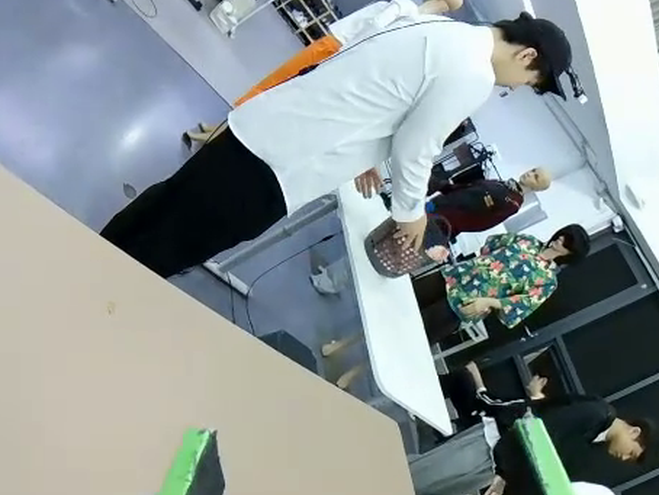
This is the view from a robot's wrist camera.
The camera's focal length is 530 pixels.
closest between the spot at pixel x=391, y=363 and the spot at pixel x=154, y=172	the spot at pixel x=391, y=363
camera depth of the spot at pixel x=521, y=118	5.09 m
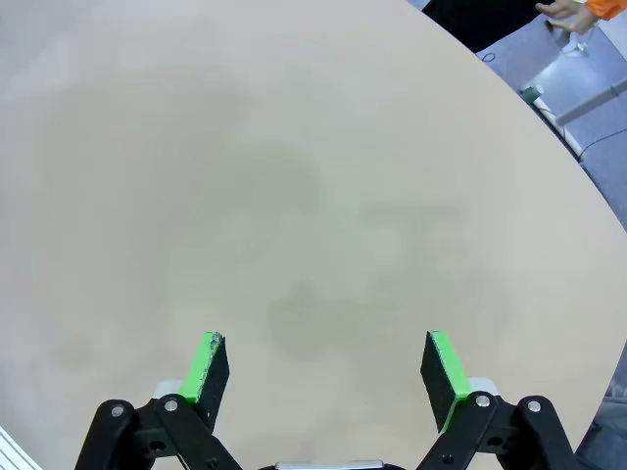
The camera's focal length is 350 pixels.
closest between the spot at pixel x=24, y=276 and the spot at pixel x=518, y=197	the spot at pixel x=24, y=276
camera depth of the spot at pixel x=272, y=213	0.26 m
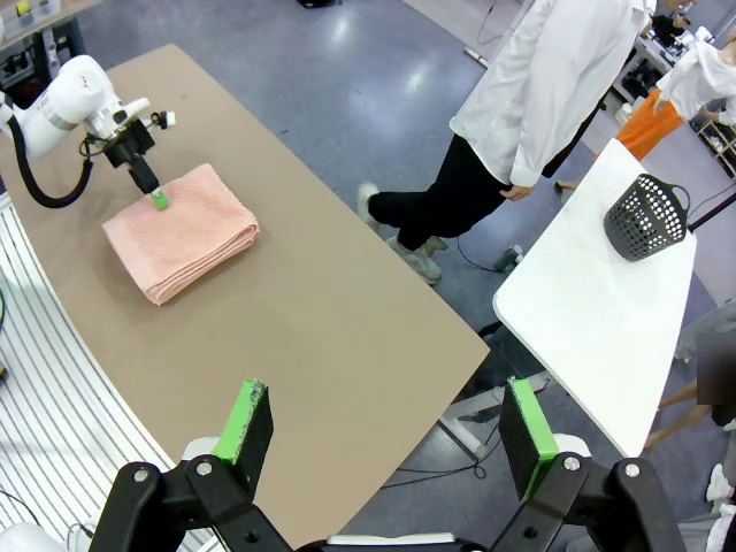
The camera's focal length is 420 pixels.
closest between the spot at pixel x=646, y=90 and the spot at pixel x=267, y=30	the spot at pixel x=267, y=30
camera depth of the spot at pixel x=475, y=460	1.68 m
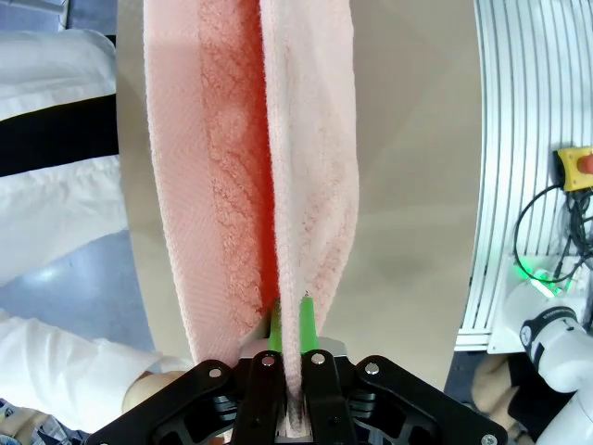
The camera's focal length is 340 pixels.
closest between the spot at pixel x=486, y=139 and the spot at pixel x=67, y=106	the spot at pixel x=67, y=106
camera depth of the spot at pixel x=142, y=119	0.51 m
